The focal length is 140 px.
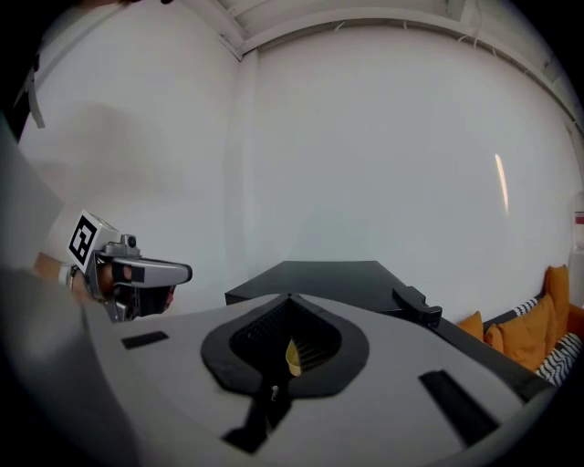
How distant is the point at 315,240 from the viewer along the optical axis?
565 millimetres

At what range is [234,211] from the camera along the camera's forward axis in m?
0.646

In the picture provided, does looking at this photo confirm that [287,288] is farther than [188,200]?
No

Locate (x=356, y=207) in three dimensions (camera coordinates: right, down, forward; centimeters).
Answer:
(25.0, -8.7, 50.3)

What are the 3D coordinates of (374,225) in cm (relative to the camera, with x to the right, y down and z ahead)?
(31.5, -1.6, 48.1)

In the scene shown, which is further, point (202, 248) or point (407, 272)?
point (202, 248)

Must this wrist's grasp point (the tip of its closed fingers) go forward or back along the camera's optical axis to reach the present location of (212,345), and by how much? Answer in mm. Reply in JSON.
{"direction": "back", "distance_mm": 68}

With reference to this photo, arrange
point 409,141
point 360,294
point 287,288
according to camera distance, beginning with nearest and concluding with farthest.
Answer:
1. point 360,294
2. point 287,288
3. point 409,141

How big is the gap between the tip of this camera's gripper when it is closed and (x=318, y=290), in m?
0.200

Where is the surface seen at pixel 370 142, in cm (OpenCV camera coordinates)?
(32.1, -36.0, 46.8)

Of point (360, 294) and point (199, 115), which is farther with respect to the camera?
point (199, 115)

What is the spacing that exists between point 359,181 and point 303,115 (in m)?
0.432

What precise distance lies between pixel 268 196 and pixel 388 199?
511 mm

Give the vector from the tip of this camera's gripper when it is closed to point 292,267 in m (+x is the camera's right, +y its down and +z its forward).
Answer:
(0.008, 0.083, 0.377)

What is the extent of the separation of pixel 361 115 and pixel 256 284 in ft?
2.540

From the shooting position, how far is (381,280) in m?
0.287

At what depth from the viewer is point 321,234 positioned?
0.554 metres

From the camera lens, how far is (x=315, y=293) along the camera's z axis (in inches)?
10.41

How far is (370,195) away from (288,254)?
41.8 cm

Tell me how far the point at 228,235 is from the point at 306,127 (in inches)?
25.59

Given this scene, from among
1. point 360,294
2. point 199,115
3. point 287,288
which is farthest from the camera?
point 199,115

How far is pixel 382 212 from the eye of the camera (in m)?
0.468

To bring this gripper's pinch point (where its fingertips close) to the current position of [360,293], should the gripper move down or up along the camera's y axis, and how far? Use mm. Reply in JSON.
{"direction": "down", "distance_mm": 73}

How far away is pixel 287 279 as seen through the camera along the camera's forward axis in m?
0.364

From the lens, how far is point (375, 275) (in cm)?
33.0

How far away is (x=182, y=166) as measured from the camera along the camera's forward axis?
45.5 centimetres

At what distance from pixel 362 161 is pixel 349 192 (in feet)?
0.463
